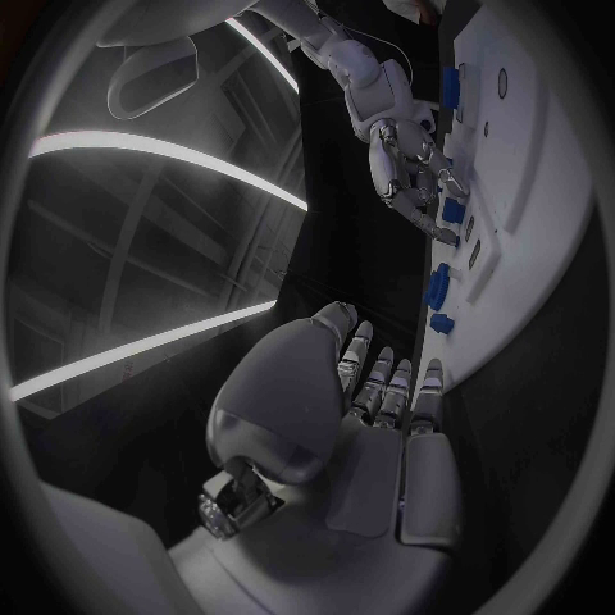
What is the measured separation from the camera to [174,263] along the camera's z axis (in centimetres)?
169.8

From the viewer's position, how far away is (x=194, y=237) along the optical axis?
182.0 cm

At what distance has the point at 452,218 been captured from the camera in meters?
0.150

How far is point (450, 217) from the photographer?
0.152m

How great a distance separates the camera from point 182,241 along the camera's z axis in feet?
5.615

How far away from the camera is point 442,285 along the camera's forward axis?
0.172 meters

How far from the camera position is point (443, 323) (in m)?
0.136

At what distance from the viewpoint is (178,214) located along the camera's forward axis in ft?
5.180
